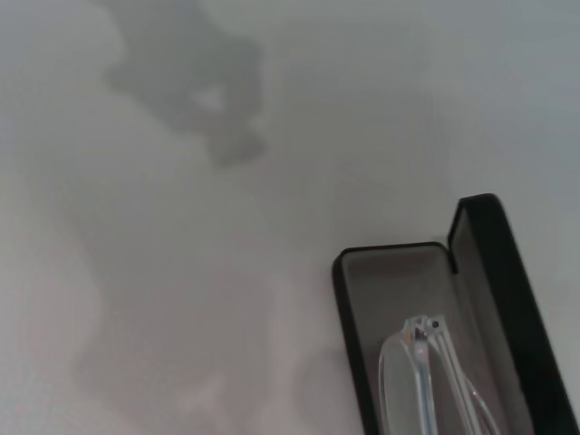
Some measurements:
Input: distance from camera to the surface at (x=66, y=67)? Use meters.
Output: 0.320
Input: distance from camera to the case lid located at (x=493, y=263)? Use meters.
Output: 0.232
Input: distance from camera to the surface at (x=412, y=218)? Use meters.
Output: 0.326
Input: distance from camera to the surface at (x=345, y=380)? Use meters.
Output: 0.279
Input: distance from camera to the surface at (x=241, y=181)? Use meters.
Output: 0.315
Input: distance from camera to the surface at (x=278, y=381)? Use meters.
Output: 0.272
